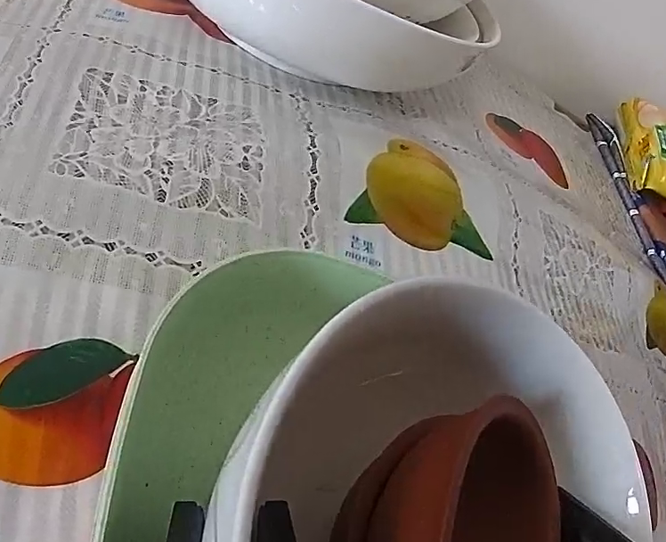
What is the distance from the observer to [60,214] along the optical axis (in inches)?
6.50

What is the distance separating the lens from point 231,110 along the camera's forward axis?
233mm

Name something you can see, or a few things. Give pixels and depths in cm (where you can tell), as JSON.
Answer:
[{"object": "pale green plate", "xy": [220, 366]}, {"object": "white bowl", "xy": [416, 349], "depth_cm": 12.4}]

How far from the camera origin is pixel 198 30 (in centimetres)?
26.2

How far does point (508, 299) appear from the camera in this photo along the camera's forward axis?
5.01 inches

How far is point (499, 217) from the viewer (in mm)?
291

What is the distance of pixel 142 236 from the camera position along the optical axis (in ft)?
0.58

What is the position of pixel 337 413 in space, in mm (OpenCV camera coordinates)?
(1, 30, 113)

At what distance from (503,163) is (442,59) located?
0.353 feet

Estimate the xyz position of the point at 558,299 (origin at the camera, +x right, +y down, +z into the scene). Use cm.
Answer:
(12.6, 1.1, 28.8)

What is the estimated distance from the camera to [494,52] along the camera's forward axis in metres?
0.46

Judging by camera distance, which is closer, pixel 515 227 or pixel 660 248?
pixel 515 227

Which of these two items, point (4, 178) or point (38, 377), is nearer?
point (38, 377)

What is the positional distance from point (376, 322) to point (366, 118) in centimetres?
19.1

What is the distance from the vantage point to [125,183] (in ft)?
0.60

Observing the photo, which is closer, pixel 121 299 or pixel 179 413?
pixel 179 413

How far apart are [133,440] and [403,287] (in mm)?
63

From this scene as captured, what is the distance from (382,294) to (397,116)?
0.21 metres
